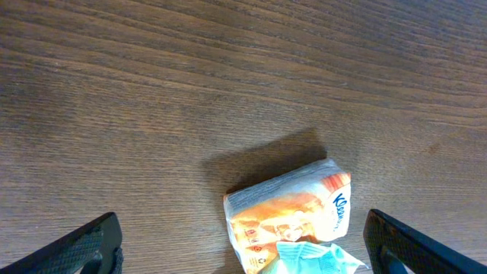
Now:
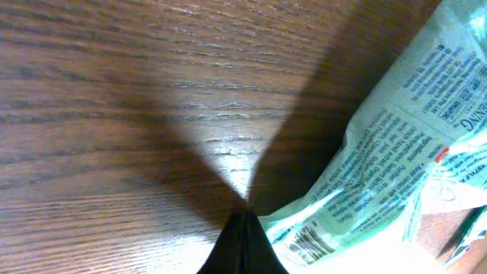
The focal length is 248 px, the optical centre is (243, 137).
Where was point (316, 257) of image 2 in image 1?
out of view
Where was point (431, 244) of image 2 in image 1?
out of view
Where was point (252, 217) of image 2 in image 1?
on the gripper
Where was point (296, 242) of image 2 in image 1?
out of view
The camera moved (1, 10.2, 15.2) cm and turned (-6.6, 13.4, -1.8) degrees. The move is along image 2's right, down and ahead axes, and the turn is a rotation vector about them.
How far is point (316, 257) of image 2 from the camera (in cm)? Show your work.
Same point in image 1: out of view, so can't triangulate
Depth ≈ 9.7 cm
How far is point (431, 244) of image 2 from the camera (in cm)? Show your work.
Same point in image 1: out of view, so can't triangulate
Depth ≈ 28.6 cm
